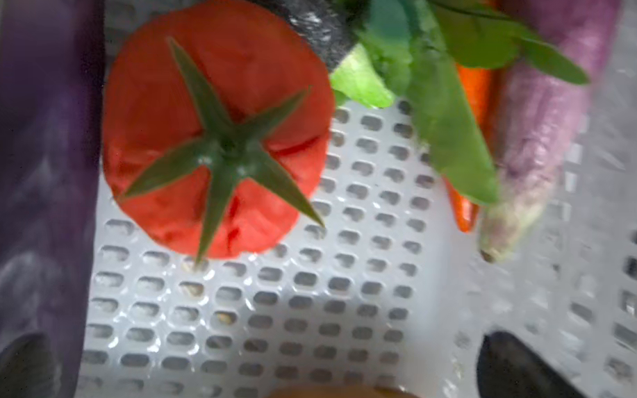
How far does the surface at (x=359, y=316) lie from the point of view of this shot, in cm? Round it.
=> It's 22 cm away.
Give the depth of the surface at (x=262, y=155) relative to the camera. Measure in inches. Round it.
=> Approximately 5 in.
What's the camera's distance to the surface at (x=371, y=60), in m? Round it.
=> Roughly 0.17 m.
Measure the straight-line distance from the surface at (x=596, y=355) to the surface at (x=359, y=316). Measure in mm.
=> 86 mm or so.
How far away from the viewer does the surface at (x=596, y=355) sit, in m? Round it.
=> Around 0.18 m.
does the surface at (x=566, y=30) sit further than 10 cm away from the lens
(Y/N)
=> Y.
